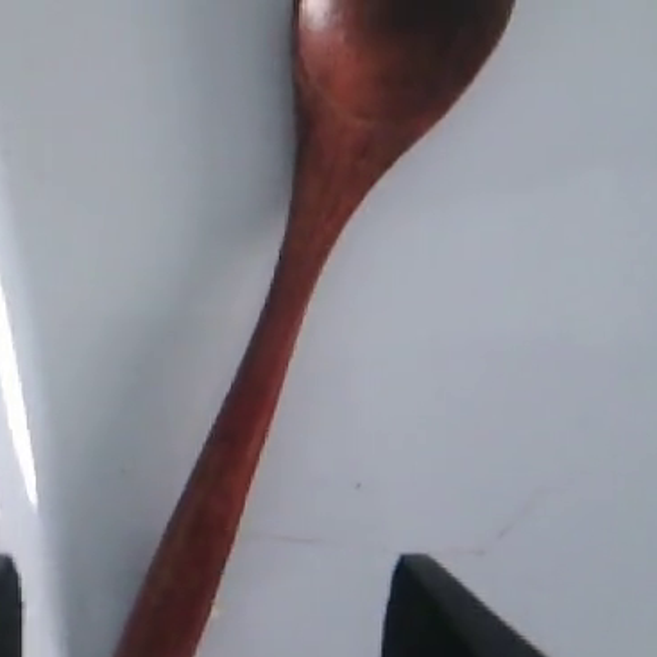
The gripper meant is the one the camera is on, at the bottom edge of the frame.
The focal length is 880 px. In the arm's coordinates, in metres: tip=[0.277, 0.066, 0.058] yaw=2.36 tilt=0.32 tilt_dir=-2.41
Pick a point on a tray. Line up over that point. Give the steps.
Tray: pixel (536, 392)
Where the gripper would land: (199, 532)
Offset right in the picture ≈ 0.073 m
Offset up in the picture ≈ 0.030 m
Picture right, in the arm's axes = (cos(yaw), sin(yaw)) = (cos(2.36), sin(2.36)) = (-0.710, 0.704)
Picture up, in the arm's axes = (-sin(yaw), cos(yaw)) = (-0.704, -0.710)
Move = offset right · picture right + offset up · picture up = 0.073 · (-0.710, 0.704) + 0.030 · (-0.704, -0.710) = (-0.073, 0.030) m
Target = tip + move = (0.277, 0.066) + (-0.073, 0.030) = (0.204, 0.096) m
Length of the move = √((-0.073)² + 0.030²) = 0.079 m
Lined up already (within 0.02 m)? 0.079 ≥ 0.02, so no
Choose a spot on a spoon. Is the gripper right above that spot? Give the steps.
Spoon: pixel (382, 67)
Where the gripper would land: (199, 532)
Offset right in the picture ≈ 0.035 m
Offset up in the picture ≈ 0.097 m
Picture right, in the arm's axes = (cos(yaw), sin(yaw)) = (cos(2.36), sin(2.36)) = (-0.710, 0.704)
Picture up, in the arm's axes = (-sin(yaw), cos(yaw)) = (-0.704, -0.710)
Move = offset right · picture right + offset up · picture up = 0.035 · (-0.710, 0.704) + 0.097 · (-0.704, -0.710) = (-0.093, -0.044) m
Target = tip + move = (0.277, 0.066) + (-0.093, -0.044) = (0.184, 0.022) m
Length of the move = √((-0.093)² + (-0.044)²) = 0.103 m
Lined up (within 0.02 m)? 0.103 ≥ 0.02, so no
